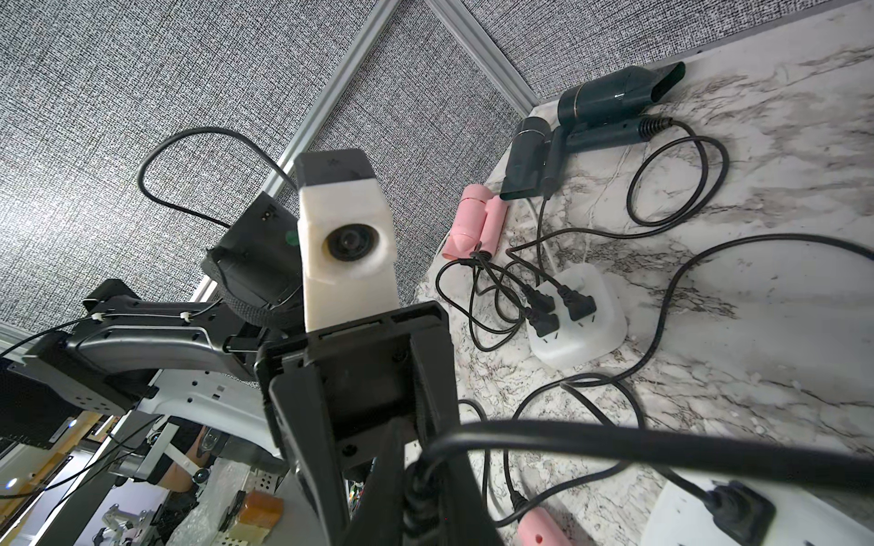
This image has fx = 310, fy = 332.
<question>Which would a tape measure from the camera show a bigger reading for, the pink blow dryer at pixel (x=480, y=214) or the white socket block at pixel (x=584, y=340)?</question>
<answer>the pink blow dryer</answer>
<question>Would a stick that only spans the distance from the camera to the white socket block at pixel (x=584, y=340) be long enough to touch the pink blow dryer from the camera?</question>
<answer>no</answer>
<question>From which side should air be blown at the white socket block at pixel (x=584, y=340) to move it away from the photo's middle, left or right?</question>
<answer>left</answer>
